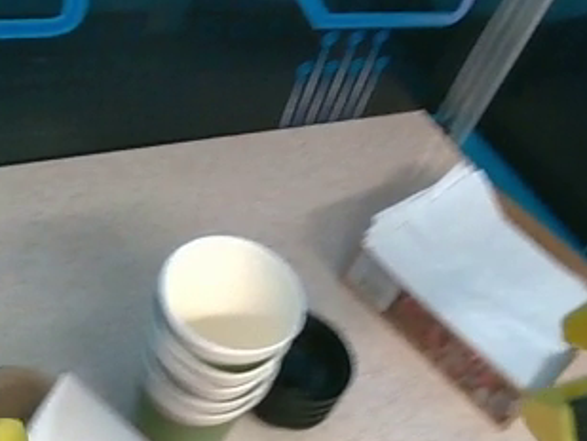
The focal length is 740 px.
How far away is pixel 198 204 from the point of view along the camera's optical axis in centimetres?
74.4

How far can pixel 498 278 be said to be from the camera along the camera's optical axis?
760 mm

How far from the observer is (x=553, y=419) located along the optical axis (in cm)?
30.0

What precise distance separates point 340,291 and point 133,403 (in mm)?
235

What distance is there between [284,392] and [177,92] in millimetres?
334

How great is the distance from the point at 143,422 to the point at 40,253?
0.670ft

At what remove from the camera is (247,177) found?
0.79 meters

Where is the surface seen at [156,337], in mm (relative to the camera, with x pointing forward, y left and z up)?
(446, 81, -69)

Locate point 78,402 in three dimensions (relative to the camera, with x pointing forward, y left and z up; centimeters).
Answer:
(27.7, 7.9, -6.6)

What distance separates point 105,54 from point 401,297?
347 millimetres

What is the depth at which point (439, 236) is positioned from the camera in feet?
2.50

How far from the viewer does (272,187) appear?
0.80 metres

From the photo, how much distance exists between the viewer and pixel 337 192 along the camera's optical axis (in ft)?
2.70

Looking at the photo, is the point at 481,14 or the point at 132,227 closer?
the point at 132,227

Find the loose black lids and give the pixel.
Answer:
(312, 371)

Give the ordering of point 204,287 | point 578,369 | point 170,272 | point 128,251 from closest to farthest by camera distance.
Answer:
point 170,272
point 204,287
point 128,251
point 578,369

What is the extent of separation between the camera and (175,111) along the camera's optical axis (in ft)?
2.49

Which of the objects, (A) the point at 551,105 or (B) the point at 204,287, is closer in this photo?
(B) the point at 204,287
